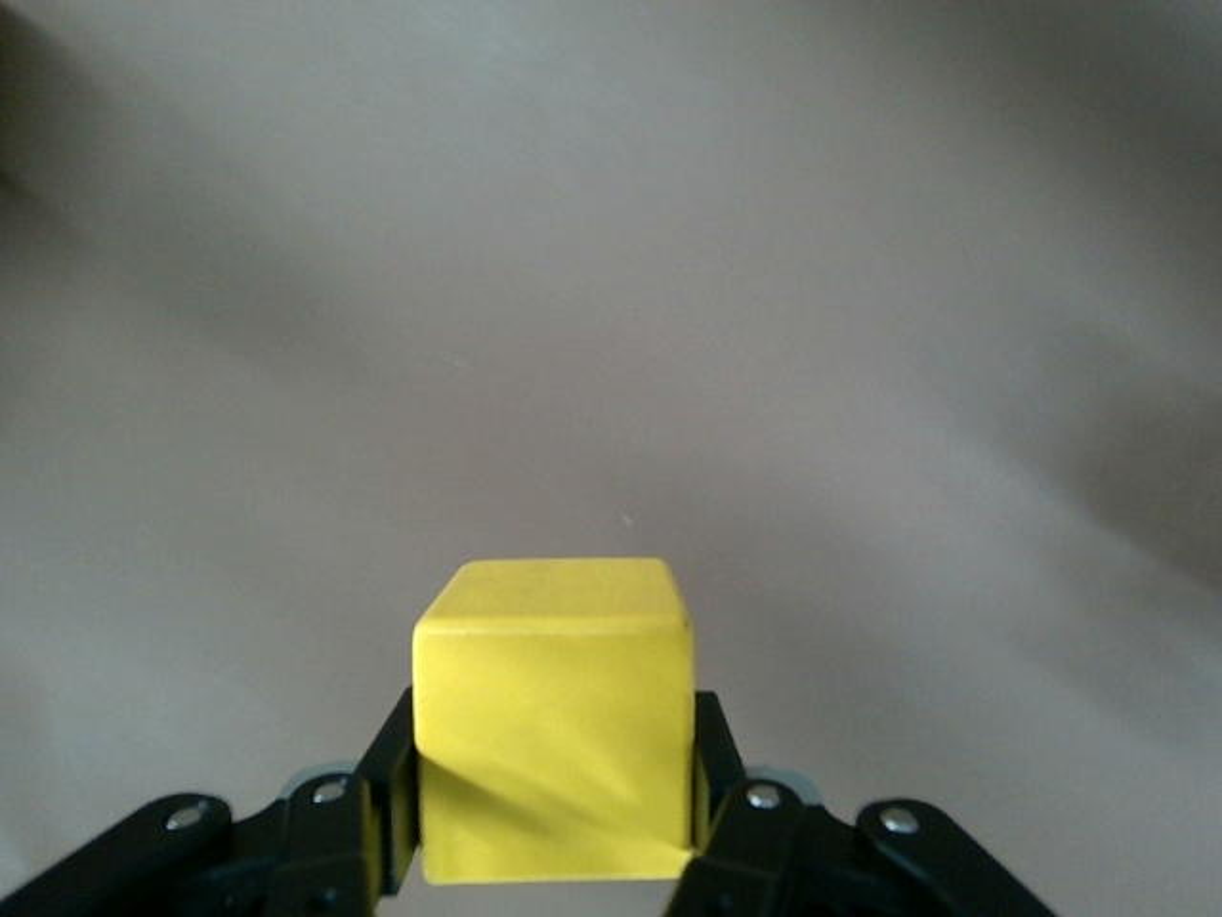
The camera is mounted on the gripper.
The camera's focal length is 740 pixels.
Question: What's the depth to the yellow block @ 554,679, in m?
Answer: ~0.130m

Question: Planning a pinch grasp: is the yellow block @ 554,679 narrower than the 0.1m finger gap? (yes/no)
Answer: Yes

